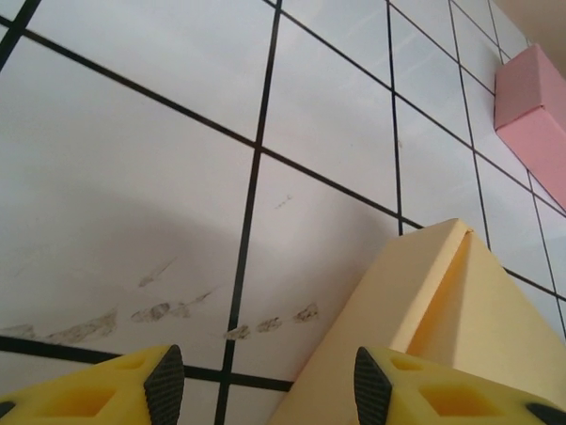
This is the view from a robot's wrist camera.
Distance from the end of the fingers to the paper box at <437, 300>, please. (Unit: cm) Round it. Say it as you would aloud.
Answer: seven centimetres
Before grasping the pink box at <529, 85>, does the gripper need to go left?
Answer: no
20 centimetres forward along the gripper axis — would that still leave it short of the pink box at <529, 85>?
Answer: yes
